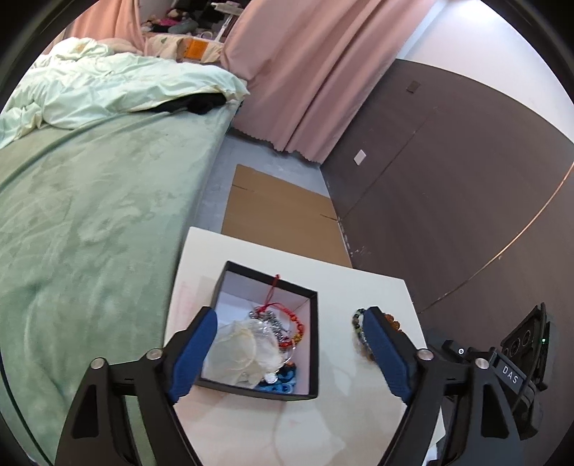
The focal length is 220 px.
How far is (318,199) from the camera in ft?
4.63

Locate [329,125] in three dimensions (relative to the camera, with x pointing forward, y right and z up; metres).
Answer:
(1.392, 0.288, 0.886)

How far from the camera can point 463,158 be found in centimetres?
62.3

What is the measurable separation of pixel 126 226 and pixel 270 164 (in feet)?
4.35

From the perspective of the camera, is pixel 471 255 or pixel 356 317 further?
pixel 471 255

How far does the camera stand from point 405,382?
62 millimetres

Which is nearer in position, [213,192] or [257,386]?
[257,386]

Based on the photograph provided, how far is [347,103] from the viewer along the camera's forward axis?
4.110 ft

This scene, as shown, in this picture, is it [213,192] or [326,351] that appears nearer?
[326,351]

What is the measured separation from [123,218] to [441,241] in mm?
921

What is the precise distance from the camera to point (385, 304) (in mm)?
368

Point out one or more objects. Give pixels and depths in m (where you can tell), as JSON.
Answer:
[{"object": "red cord bracelet", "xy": [287, 315]}, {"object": "white table", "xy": [251, 430], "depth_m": 0.160}, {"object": "pale crumpled pouch", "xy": [244, 353], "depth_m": 0.181}, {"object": "dark wall", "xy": [448, 179], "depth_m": 0.689}, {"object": "black jewelry box", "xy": [312, 344], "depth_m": 0.200}, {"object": "green bed", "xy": [90, 215]}]

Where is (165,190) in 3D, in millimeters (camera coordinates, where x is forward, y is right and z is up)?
(300, -194, 91)

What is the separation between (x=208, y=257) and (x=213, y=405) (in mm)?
175

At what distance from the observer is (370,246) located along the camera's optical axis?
1.05m

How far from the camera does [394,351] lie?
0.07 m

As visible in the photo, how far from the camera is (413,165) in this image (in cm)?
88.2

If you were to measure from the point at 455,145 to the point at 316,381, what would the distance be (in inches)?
39.53
